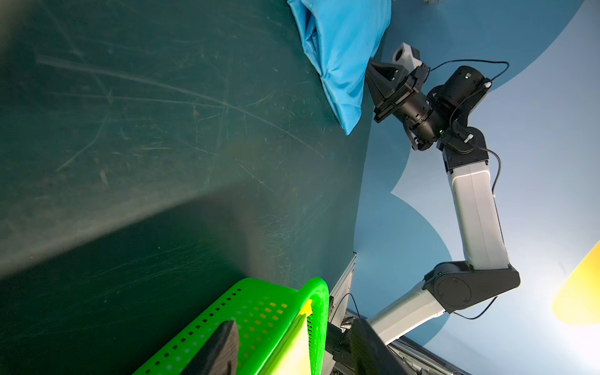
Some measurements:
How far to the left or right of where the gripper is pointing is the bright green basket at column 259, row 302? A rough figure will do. Close to 4 cm to the left.
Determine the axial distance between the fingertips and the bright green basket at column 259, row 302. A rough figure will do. 8 cm more.
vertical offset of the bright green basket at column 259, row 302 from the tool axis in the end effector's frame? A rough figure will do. Shift 10 cm down.
